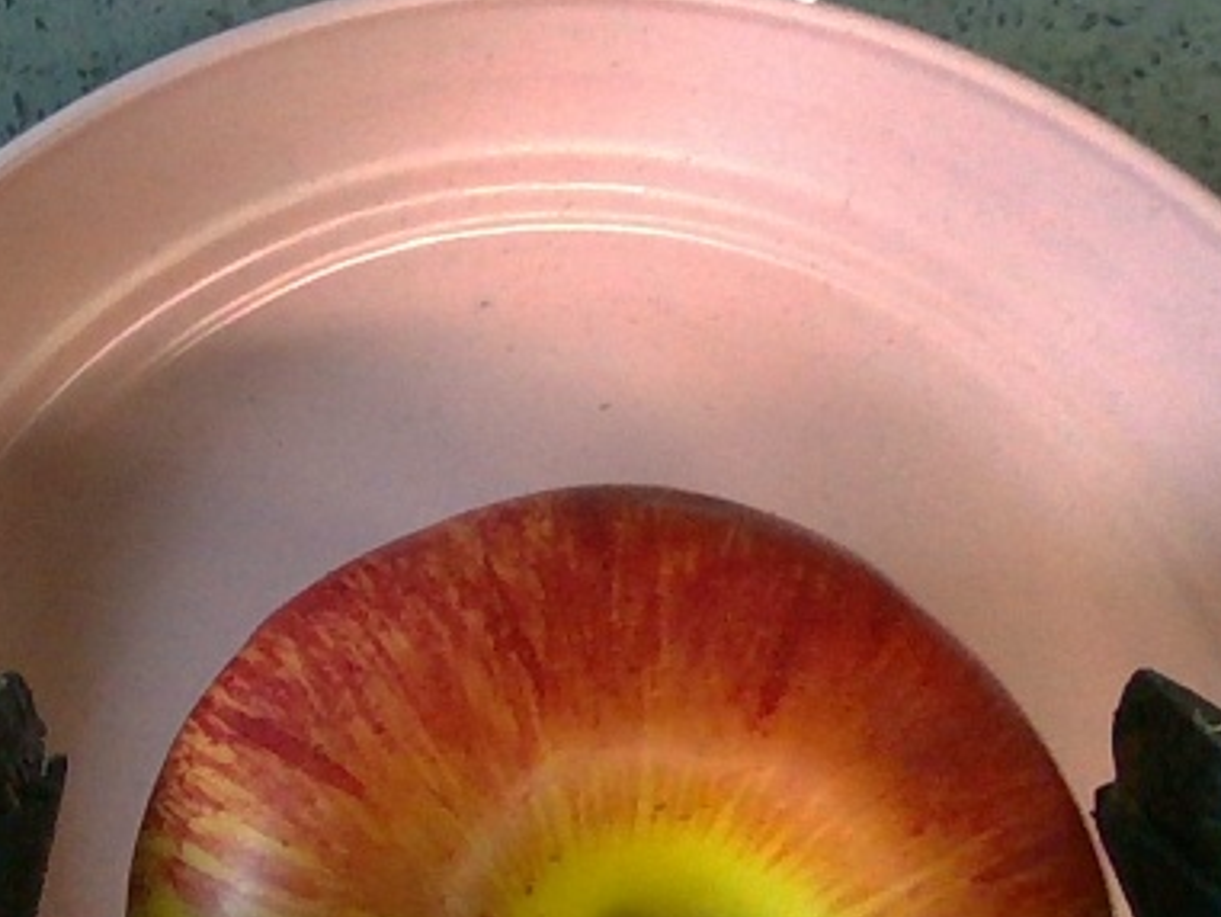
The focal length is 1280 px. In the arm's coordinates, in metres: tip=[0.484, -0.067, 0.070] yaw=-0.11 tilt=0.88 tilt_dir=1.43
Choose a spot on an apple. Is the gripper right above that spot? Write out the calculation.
Apple: pixel (626, 851)
Where the gripper would land: (553, 690)
Error right in the picture ≈ 0.002 m
Error up in the picture ≈ -0.013 m
Picture right, in the arm's axes = (cos(yaw), sin(yaw)) = (cos(-0.11), sin(-0.11)) = (0.994, -0.110)
Picture up, in the arm's axes = (-sin(yaw), cos(yaw)) = (0.110, 0.994)
Move = error right · picture right + error up · picture up = 0.002 · (0.994, -0.110) + (-0.013) · (0.110, 0.994) = (0.001, -0.013) m
Target = tip + move = (0.484, -0.067) + (0.001, -0.013) = (0.485, -0.080) m
Distance to move = √(0.001² + (-0.013)²) = 0.013 m
Lined up (within 0.02 m)? 0.013 < 0.02, so yes
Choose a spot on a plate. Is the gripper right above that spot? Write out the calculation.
Plate: pixel (475, 68)
Where the gripper would land: (553, 690)
Error right in the picture ≈ -0.004 m
Error up in the picture ≈ 0.076 m
Picture right, in the arm's axes = (cos(yaw), sin(yaw)) = (cos(-0.11), sin(-0.11)) = (0.994, -0.110)
Picture up, in the arm's axes = (-sin(yaw), cos(yaw)) = (0.110, 0.994)
Move = error right · picture right + error up · picture up = -0.004 · (0.994, -0.110) + 0.076 · (0.110, 0.994) = (0.004, 0.076) m
Target = tip + move = (0.484, -0.067) + (0.004, 0.076) = (0.488, 0.009) m
Distance to move = √(0.004² + 0.076²) = 0.076 m
Lined up (within 0.02 m)? 0.076 ≥ 0.02, so no
